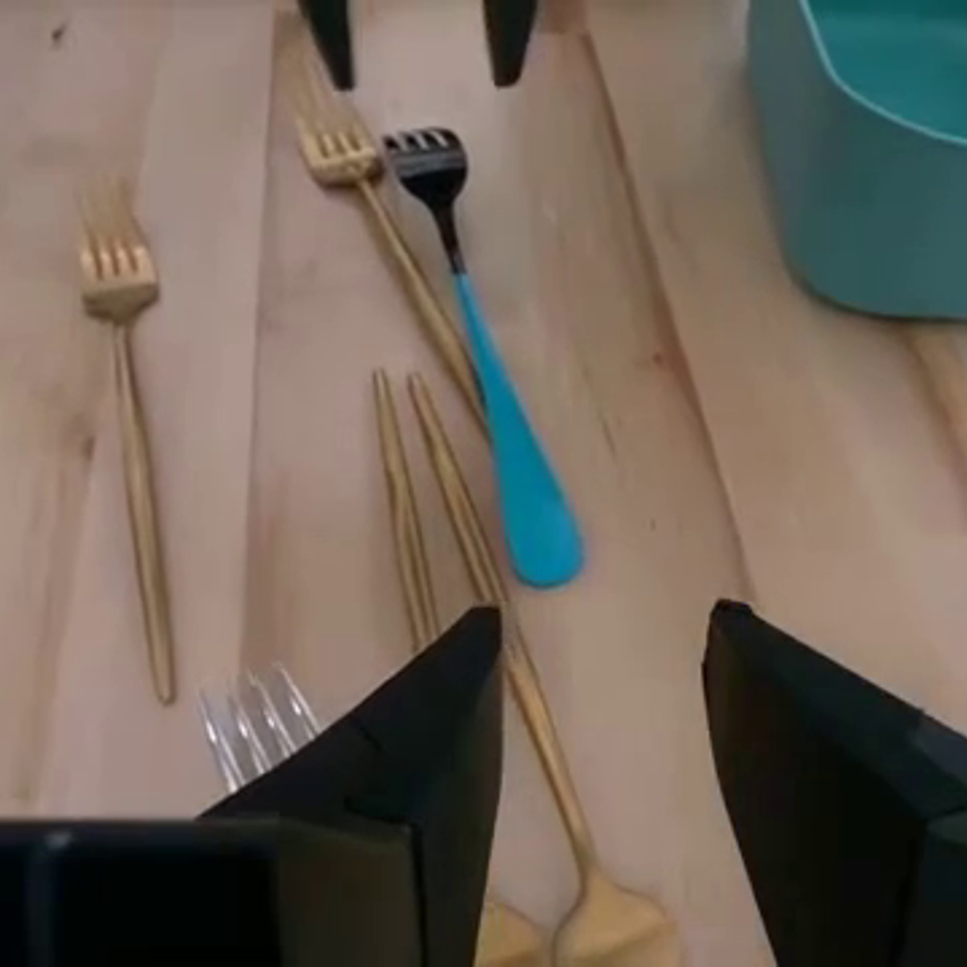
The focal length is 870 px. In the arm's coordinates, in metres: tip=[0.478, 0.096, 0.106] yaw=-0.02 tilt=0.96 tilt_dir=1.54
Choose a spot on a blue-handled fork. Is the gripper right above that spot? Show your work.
Blue-handled fork: at (498, 433)
Going straight down, the gripper lands at: (565, 842)
Error right in the image ≈ -0.018 m
Error up in the image ≈ 0.114 m
Image right, in the arm's axes = (cos(yaw), sin(yaw)) = (cos(-0.02), sin(-0.02)) = (1.000, -0.020)
Image up, in the arm's axes = (-sin(yaw), cos(yaw)) = (0.020, 1.000)
Move = error right · image right + error up · image up = -0.018 · (1.000, -0.020) + 0.114 · (0.020, 1.000) = (-0.016, 0.114) m
Target = tip + move = (0.478, 0.096) + (-0.016, 0.114) = (0.462, 0.210) m
Length of the move = √((-0.016)² + 0.114²) = 0.115 m
Lined up (within 0.02 m)? 0.115 ≥ 0.02, so no
